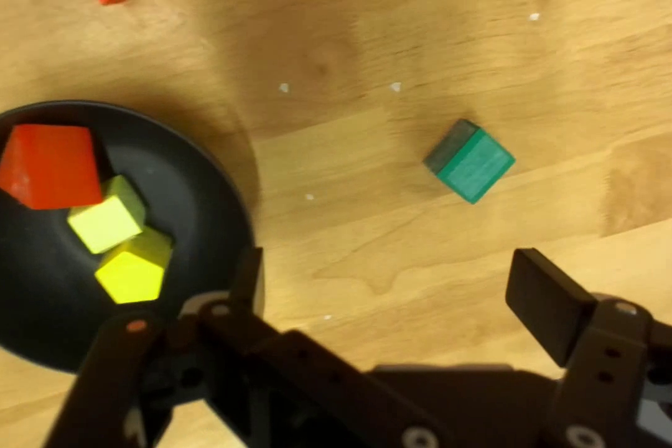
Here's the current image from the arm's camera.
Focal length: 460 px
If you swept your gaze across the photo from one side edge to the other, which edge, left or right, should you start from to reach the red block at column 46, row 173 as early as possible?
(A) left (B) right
A
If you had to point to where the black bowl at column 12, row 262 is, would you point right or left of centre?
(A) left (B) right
A
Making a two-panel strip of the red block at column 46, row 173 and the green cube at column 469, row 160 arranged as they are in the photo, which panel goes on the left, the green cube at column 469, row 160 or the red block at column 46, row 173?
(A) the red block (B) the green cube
A
